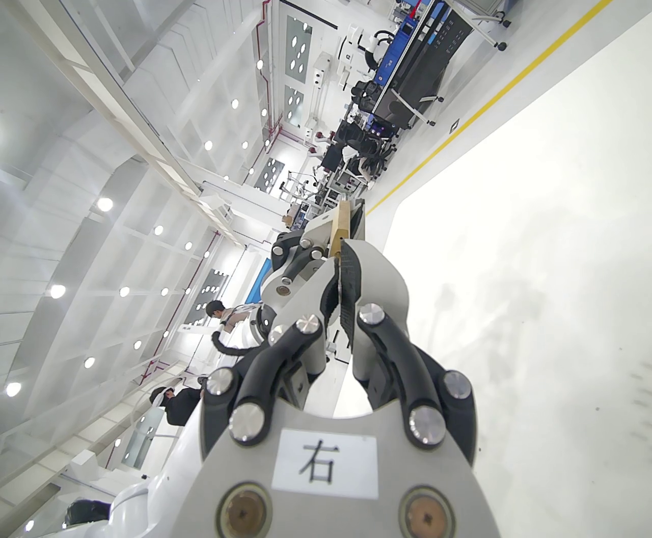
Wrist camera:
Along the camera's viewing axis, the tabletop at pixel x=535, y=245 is 0.7 ft out.
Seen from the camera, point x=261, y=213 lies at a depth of 18.4 ft.
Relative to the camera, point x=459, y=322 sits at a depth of 0.9 ft.
